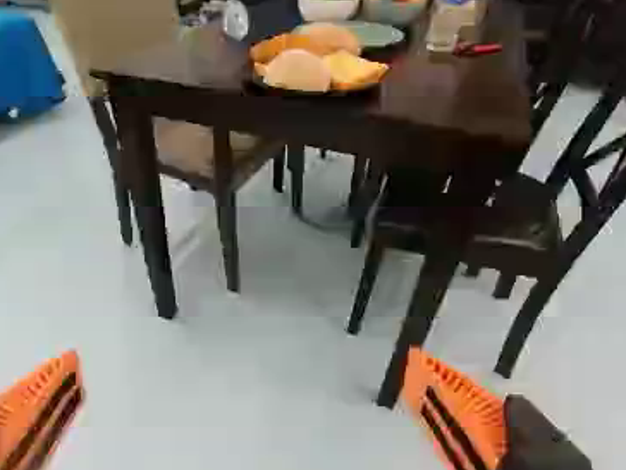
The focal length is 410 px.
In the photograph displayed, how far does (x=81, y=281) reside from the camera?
1237 millimetres

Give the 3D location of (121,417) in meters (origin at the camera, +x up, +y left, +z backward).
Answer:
(-0.438, 0.460, -0.891)

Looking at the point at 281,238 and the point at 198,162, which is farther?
the point at 281,238

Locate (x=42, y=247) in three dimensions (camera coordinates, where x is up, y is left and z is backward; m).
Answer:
(-0.036, 0.983, -1.355)

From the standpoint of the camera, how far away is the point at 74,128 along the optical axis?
7.139ft

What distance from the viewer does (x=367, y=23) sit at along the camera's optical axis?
1098mm

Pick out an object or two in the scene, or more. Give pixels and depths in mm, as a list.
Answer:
- dark table (184, 59): 829 mm

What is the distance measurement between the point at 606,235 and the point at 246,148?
55.04 inches

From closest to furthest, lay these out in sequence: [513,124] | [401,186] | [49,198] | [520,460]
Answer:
1. [520,460]
2. [513,124]
3. [401,186]
4. [49,198]

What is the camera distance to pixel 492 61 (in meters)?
0.921

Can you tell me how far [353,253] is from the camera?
4.856 ft

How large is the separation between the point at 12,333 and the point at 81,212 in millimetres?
632

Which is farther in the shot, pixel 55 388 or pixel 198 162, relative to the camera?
pixel 198 162

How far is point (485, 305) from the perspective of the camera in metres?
1.325

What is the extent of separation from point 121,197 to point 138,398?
26.83 inches

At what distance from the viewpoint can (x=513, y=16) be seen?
1305 mm

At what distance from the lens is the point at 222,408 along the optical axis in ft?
3.101

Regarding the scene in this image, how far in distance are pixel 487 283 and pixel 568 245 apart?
0.533 metres
